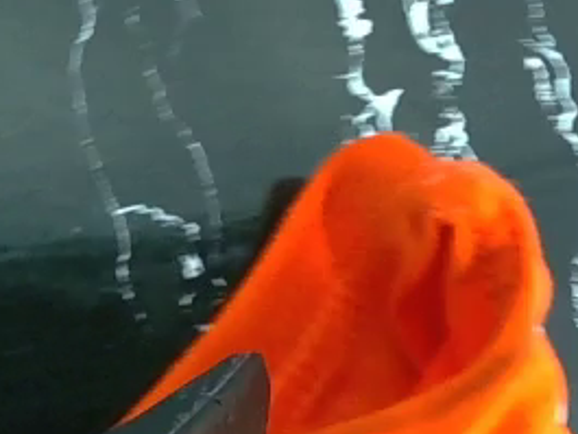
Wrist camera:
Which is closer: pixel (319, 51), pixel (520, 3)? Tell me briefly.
Pixel (319, 51) is closer to the camera.
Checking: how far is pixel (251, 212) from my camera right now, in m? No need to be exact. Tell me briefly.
Around 0.18 metres.
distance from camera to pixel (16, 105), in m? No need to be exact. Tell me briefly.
The depth is 0.16 metres.
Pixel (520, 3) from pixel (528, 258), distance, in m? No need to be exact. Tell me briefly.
It's about 0.09 metres.
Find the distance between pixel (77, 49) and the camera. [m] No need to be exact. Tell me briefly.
Depth: 0.17 metres.
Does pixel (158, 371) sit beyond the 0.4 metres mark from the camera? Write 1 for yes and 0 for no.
0
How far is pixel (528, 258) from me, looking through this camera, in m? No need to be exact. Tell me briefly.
The camera is 0.16 metres from pixel (528, 258).
